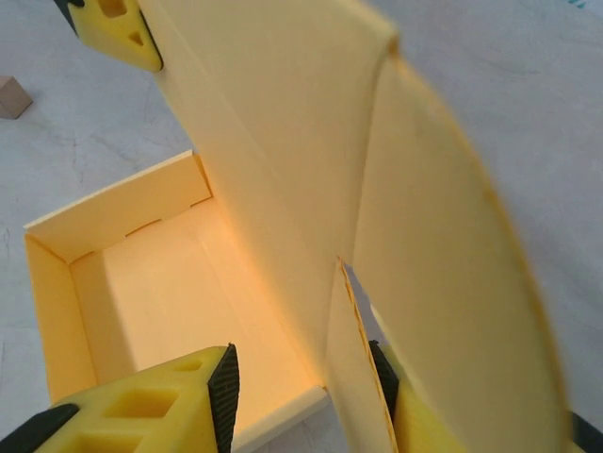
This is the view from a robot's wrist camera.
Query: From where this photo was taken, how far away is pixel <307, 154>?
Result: It's roughly 72 millimetres from the lens.
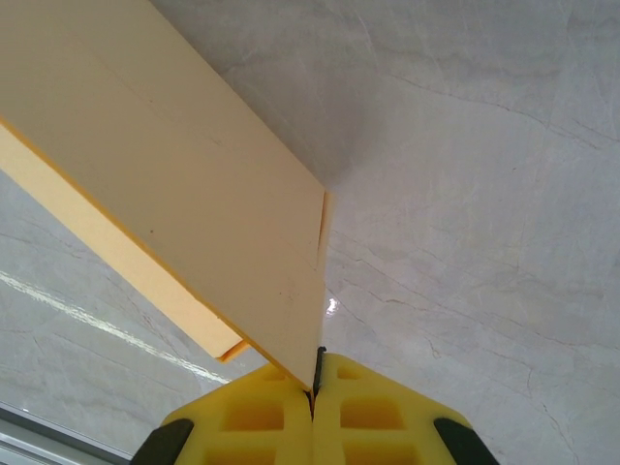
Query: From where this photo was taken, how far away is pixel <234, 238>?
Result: It's roughly 90 millimetres from the lens.
